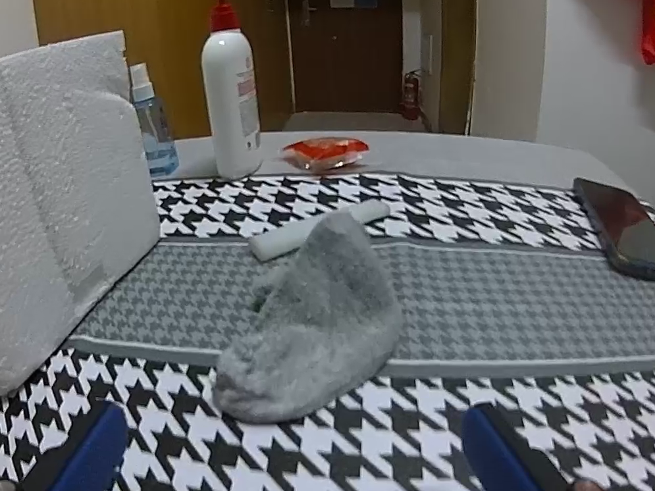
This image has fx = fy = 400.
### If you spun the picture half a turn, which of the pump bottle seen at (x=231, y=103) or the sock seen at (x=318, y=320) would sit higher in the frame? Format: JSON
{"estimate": "the sock"}

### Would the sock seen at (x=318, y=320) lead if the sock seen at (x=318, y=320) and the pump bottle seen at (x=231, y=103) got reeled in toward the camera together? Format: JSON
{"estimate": "yes"}

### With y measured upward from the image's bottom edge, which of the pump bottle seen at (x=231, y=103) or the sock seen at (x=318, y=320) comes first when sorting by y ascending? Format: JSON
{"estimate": "the sock"}

